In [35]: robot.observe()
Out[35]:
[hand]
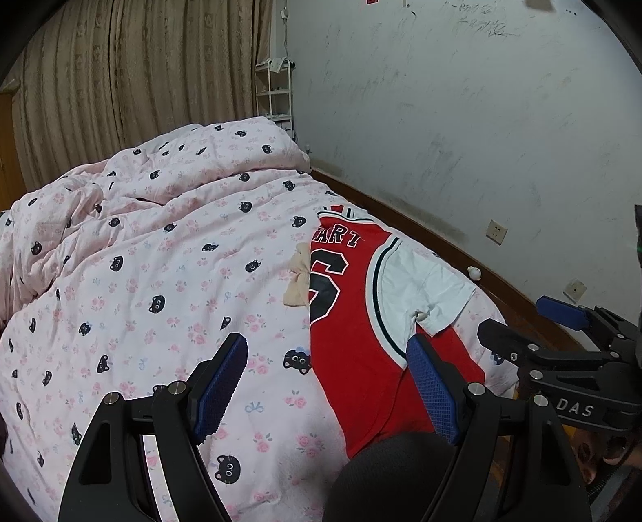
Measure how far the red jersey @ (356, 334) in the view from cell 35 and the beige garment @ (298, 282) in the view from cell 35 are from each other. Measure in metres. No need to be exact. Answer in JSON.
{"estimate_m": 0.12}
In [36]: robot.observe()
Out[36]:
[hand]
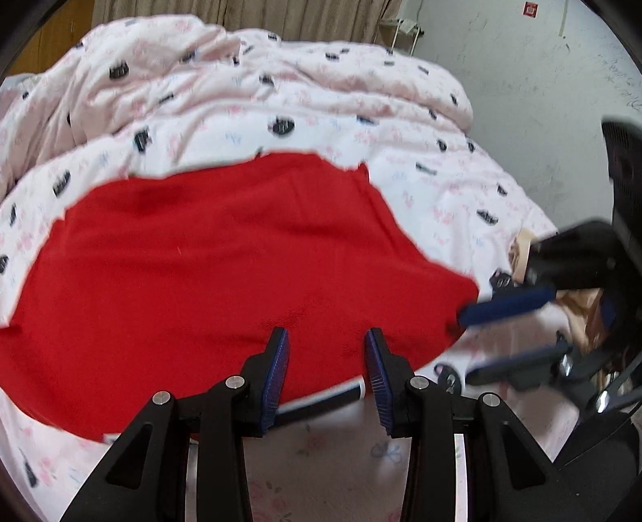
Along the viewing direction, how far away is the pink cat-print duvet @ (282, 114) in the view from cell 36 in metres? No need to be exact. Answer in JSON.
{"estimate_m": 0.26}
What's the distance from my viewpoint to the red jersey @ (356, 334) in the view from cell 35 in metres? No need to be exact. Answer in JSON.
{"estimate_m": 0.27}
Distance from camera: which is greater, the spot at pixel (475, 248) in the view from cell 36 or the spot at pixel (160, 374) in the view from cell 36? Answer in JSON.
{"estimate": "spot at pixel (475, 248) in the view from cell 36"}
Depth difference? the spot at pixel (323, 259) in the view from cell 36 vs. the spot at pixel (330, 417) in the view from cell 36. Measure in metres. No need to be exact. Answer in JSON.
{"estimate_m": 0.06}
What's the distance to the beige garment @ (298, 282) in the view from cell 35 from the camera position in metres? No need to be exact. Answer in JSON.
{"estimate_m": 0.36}
